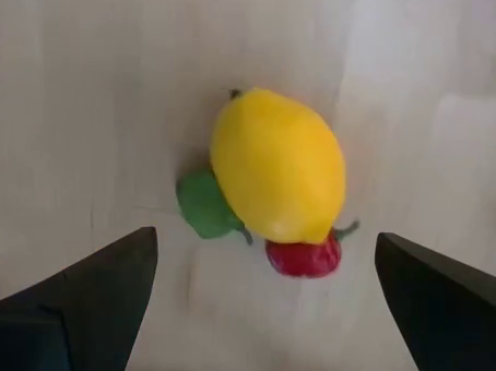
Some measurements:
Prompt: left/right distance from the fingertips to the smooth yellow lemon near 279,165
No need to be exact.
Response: 5 mm to the right

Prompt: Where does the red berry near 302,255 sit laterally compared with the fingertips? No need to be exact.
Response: 20 mm to the right

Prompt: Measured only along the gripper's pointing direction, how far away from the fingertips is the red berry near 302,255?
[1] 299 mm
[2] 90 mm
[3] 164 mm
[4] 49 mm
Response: 4

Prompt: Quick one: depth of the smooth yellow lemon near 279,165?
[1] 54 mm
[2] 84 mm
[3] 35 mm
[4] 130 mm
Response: 4

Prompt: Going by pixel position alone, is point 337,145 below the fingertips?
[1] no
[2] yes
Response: 1

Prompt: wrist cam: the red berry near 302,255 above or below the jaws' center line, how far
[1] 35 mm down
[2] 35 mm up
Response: 1

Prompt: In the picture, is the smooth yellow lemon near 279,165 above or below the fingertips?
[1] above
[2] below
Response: 1

